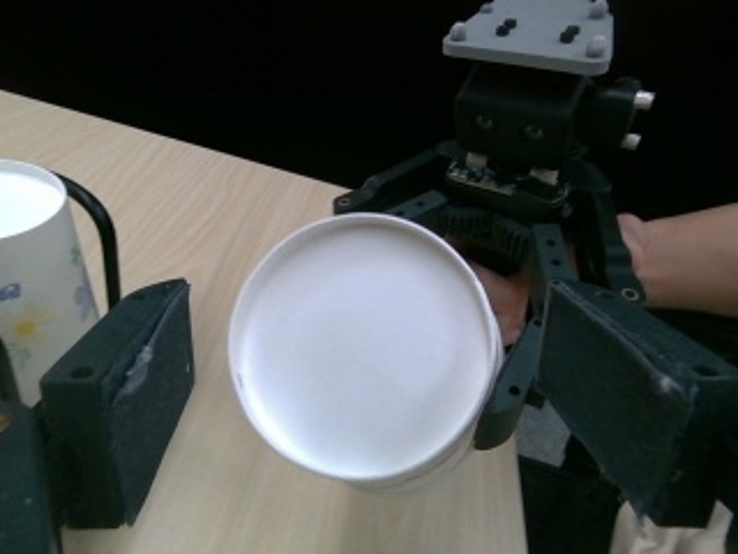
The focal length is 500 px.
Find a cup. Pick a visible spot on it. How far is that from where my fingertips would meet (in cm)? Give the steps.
Where the fingertips would meet: pixel (364, 305), depth ≈ 11.2 cm
Cup: pixel (367, 340), depth ≈ 9.8 cm
Ahead = object depth − fingertip depth = 9.8 − 11.2 = -1.4 cm
Right of the fingertips ≈ -0.1 cm
Down from the fingertips ≈ 0.6 cm
Distance = √(ahead² + right² + down²) = √((-1.4)² + (-0.1)² + 0.6²) = 1.5 cm
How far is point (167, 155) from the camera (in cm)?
51.0
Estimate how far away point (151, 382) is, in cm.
7.9
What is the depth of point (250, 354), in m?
0.104
